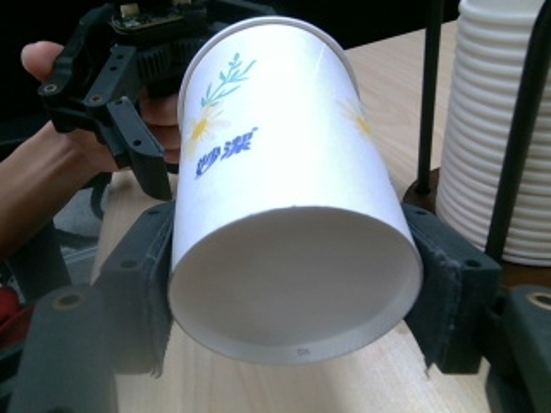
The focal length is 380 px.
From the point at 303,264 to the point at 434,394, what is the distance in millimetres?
111

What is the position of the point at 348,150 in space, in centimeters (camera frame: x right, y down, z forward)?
(1.3, -1.0, 6.9)

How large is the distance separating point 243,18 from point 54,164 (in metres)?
0.166

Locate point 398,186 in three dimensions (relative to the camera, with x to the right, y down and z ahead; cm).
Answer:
(7.9, -1.3, 24.8)

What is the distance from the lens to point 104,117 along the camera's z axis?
5.68 inches

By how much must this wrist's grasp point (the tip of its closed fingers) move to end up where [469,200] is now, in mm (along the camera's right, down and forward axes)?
(82, -9, 55)

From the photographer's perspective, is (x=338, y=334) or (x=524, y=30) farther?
(x=524, y=30)

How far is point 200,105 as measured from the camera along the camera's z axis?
0.087 metres

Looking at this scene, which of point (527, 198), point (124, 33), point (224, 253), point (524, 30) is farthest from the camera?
point (124, 33)

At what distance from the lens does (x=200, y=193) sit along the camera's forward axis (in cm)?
6.6

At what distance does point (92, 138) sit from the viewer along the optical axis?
0.769 feet

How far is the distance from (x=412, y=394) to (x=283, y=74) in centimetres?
12.6

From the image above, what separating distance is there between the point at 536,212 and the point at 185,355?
15.9 centimetres

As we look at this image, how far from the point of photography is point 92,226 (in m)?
1.166

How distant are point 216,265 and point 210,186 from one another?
0.014 meters

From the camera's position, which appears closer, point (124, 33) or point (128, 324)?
point (128, 324)

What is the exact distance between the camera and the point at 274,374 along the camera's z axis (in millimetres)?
157

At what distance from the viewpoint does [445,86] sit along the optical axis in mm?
356

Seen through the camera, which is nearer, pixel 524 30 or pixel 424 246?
pixel 424 246

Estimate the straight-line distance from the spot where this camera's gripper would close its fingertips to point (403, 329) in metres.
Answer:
0.088

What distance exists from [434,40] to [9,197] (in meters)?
0.283

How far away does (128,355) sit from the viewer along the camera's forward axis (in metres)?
0.065

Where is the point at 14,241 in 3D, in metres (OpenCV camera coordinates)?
(-0.198, 0.027, 0.270)

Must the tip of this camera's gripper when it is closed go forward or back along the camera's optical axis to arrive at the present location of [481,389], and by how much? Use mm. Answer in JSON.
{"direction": "forward", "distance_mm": 27}

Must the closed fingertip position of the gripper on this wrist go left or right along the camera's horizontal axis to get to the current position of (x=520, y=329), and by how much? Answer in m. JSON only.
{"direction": "right", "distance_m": 0.035}

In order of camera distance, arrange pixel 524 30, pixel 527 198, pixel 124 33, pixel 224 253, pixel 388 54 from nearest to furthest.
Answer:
pixel 224 253 < pixel 524 30 < pixel 527 198 < pixel 124 33 < pixel 388 54

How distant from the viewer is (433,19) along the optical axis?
168 mm
